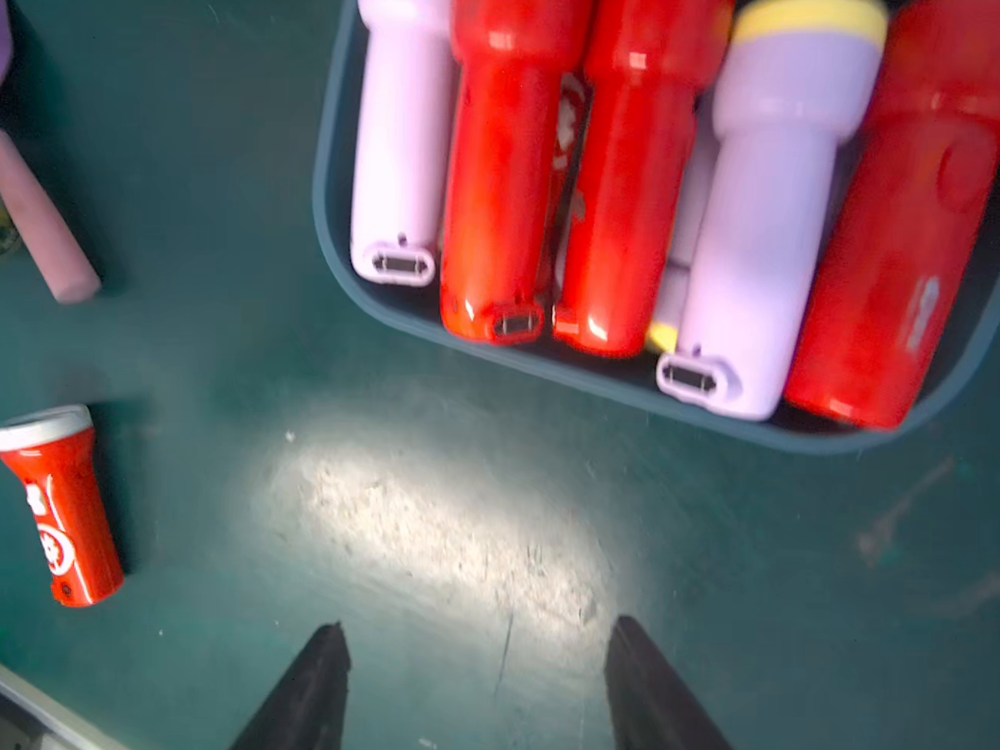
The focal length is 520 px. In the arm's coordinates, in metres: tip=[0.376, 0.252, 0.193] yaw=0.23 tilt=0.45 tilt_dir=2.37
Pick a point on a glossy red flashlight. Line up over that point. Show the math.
Glossy red flashlight: pixel (981, 37)
Where the gripper would land: (557, 448)
Error right in the picture ≈ 0.121 m
Error up in the picture ≈ 0.136 m
Picture right, in the arm's axes = (cos(yaw), sin(yaw)) = (cos(0.23), sin(0.23)) = (0.974, 0.228)
Picture up, in the arm's axes = (-sin(yaw), cos(yaw)) = (-0.228, 0.974)
Move = error right × picture right + error up × picture up = 0.121 × (0.974, 0.228) + 0.136 × (-0.228, 0.974) = (0.087, 0.160) m
Goal = tip + move = (0.376, 0.252) + (0.087, 0.160) = (0.463, 0.412) m
Distance to move = √(0.087² + 0.160²) = 0.182 m
Lined up to begin with (within 0.02 m)? 0.182 ≥ 0.02, so no
